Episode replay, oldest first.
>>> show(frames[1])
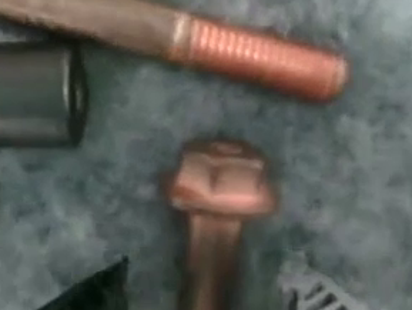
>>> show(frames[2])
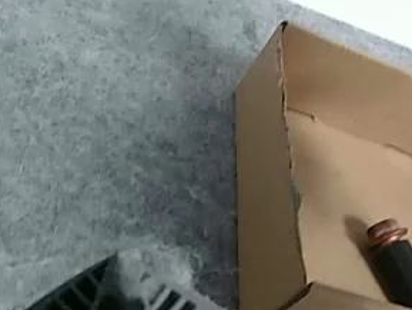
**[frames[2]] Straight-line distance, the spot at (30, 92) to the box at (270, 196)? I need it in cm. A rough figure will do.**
About 12 centimeters.

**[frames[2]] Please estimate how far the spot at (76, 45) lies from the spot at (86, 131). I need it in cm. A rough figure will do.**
About 6 centimeters.

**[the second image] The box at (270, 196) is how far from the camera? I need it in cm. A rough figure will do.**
About 27 centimeters.

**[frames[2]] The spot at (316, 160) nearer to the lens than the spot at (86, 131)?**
No.

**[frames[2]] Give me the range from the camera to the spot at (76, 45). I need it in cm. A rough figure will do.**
About 32 centimeters.

